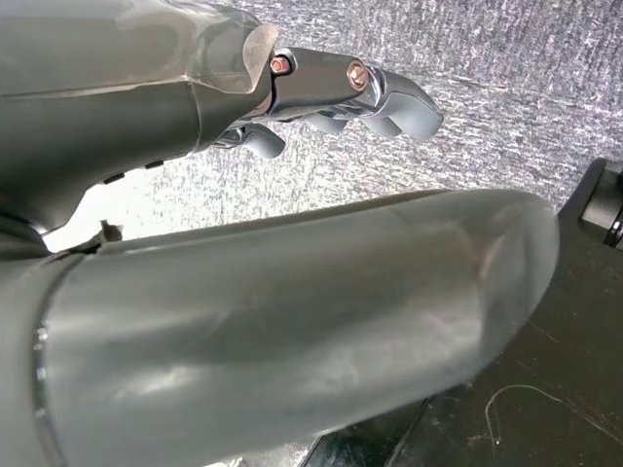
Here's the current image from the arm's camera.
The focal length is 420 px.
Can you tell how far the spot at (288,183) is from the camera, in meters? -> 0.843 meters
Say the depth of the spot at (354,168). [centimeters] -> 74.9 centimeters
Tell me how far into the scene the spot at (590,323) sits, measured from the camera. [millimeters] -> 125 millimeters
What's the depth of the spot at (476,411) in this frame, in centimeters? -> 10.9 centimeters
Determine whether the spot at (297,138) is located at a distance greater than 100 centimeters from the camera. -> no
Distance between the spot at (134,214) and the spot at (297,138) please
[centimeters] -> 61.2 centimeters
